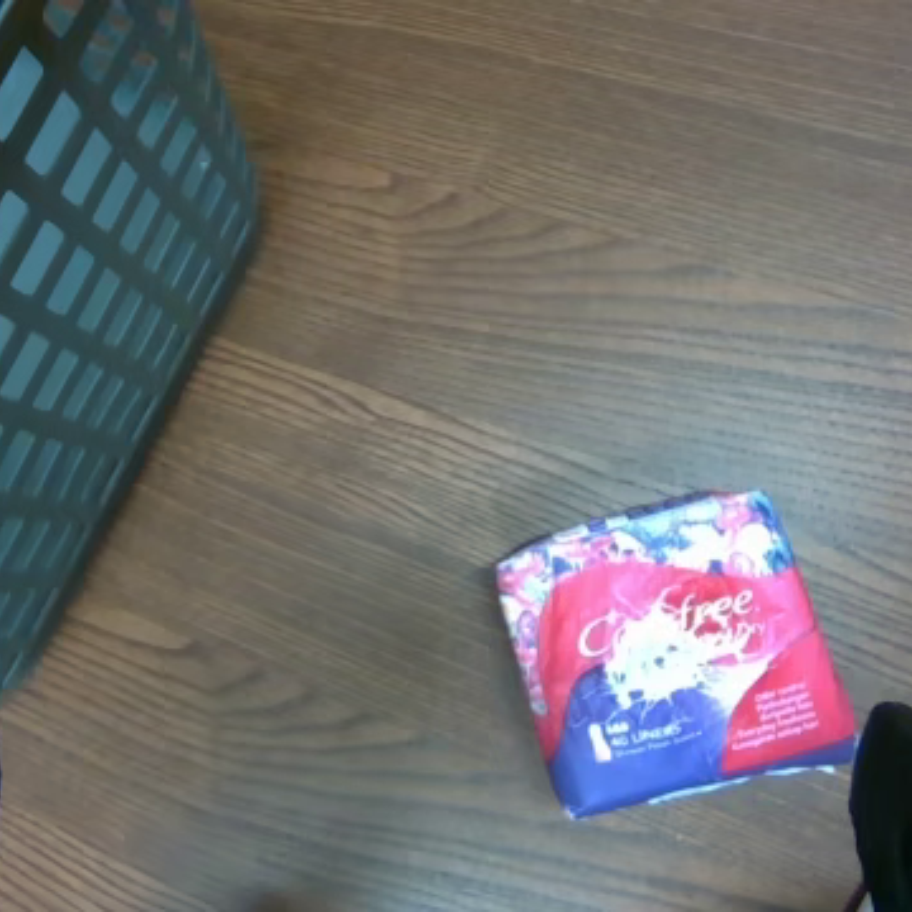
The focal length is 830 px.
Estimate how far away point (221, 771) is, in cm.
43.5
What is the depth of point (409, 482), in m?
0.44
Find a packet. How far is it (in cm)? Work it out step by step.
Position in the image: (687, 695)
Endpoints: (527, 696), (812, 615)
Apparent span = sqrt((812 - 527)^2 + (696 - 615)^2) = 296 px
True span ≈ 12.8 cm
Distance = focal length * true span / apparent span = 830 * 12.8 / 296 = 35.9 cm
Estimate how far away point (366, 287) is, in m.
0.47
